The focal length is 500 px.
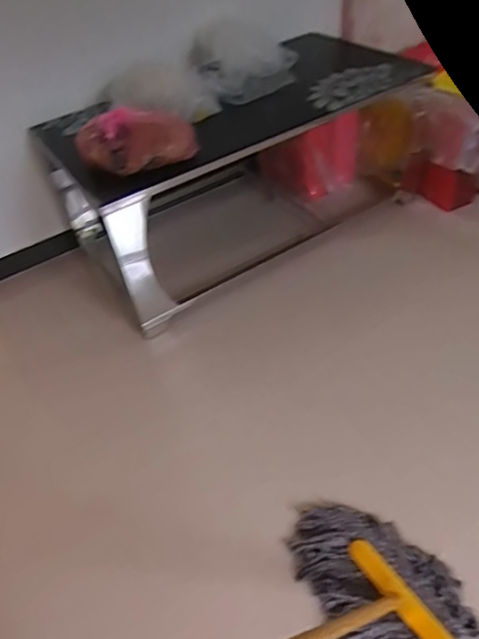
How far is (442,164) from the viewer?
1.925 meters

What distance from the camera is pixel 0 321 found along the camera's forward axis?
1.728 m

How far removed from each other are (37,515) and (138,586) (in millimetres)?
465

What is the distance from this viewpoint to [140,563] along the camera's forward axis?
191.1 cm

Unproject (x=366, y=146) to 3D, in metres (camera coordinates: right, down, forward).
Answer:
(0.537, -0.729, 2.117)

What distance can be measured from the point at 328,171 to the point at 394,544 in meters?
1.545

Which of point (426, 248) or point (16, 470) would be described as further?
point (426, 248)

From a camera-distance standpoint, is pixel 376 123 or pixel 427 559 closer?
pixel 427 559

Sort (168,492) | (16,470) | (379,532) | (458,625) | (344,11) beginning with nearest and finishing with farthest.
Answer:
(458,625) < (379,532) < (16,470) < (168,492) < (344,11)

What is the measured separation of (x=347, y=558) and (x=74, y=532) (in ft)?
3.940

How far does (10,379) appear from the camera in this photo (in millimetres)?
1727

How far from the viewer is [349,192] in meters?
2.199

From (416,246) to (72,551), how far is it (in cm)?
181.8

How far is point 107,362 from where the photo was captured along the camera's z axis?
1.784 meters

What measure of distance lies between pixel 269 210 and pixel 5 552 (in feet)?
5.475

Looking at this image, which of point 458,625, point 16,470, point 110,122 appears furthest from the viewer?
point 16,470

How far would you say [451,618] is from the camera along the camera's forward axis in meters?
1.016

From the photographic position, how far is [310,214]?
2218 mm

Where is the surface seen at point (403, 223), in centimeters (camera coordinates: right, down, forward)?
(68.6, -40.2, 210.1)

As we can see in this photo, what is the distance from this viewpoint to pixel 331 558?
110.7 centimetres

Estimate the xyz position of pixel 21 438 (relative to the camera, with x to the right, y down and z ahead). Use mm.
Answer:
(-770, 422, 1776)

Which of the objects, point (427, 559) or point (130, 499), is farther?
point (130, 499)

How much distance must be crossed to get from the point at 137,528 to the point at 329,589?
1.065 m
